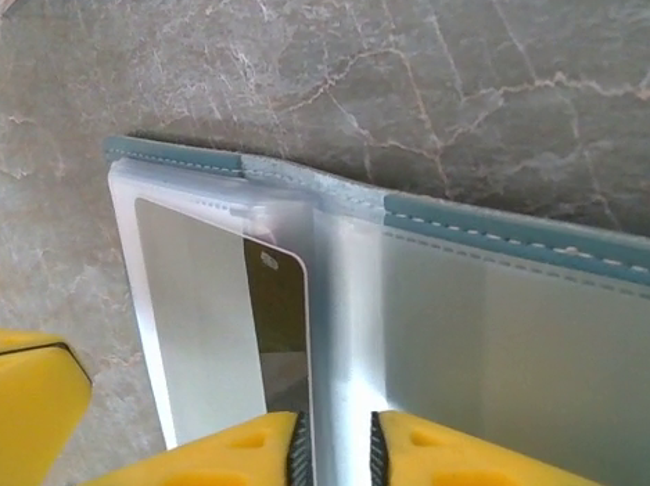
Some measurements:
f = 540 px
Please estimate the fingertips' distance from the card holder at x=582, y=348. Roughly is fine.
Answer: Distance is 0.04 metres.
